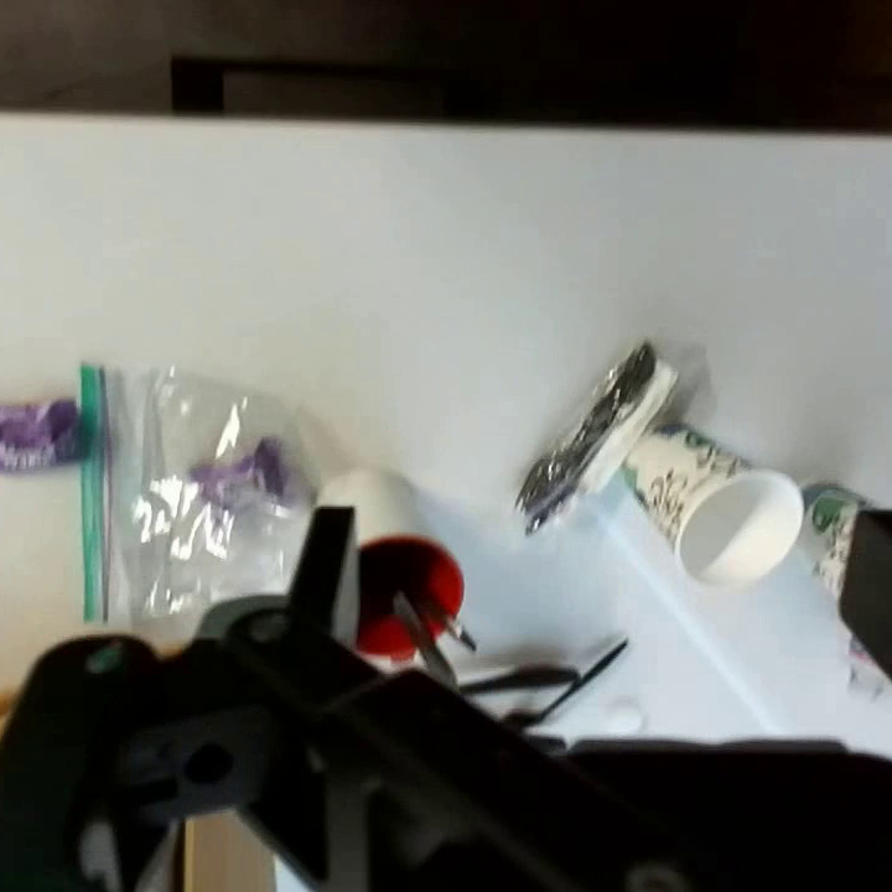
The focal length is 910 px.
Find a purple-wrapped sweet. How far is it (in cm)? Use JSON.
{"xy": [20, 437], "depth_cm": 54.6}
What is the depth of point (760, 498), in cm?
58.4
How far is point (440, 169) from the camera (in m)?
0.545
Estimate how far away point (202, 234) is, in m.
0.532
